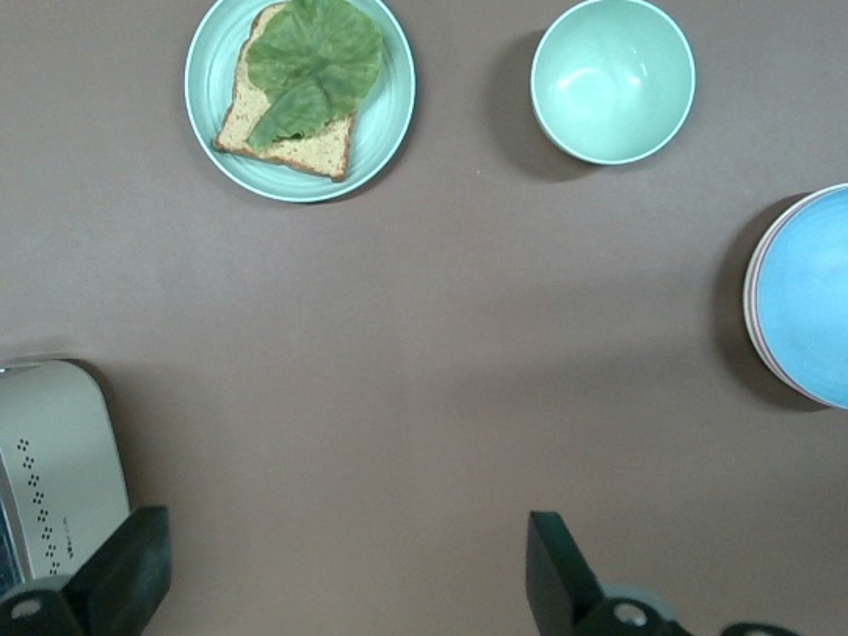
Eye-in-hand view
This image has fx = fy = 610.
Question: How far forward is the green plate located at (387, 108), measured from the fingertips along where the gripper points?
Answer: Looks like 392 millimeters.

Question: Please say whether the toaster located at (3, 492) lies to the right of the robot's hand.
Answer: No.

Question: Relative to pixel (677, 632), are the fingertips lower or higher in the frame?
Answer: The fingertips are higher in the frame.

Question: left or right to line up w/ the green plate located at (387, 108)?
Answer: The answer is right.

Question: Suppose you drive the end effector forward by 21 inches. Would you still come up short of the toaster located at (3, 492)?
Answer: No.

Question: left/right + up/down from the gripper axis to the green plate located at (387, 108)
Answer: Move the gripper 10 millimeters right and 211 millimeters up.

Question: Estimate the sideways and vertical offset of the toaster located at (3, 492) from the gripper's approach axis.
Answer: To center the toaster located at (3, 492) on the tool axis, the gripper moves 242 millimeters left and 75 millimeters down.

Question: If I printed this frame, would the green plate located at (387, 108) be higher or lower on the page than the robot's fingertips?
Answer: In the frame, the green plate located at (387, 108) appears higher than the robot's fingertips.

